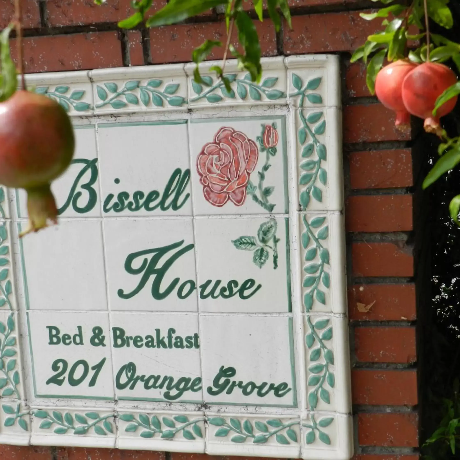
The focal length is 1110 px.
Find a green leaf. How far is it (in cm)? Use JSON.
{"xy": [5, 69], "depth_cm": 85.3}
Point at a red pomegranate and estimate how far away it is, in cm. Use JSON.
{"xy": [27, 149], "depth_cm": 85.9}
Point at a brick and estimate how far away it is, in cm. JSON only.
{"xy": [195, 36], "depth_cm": 161.1}
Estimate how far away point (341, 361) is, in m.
1.63
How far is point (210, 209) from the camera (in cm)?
164.3
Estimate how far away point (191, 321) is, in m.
1.68
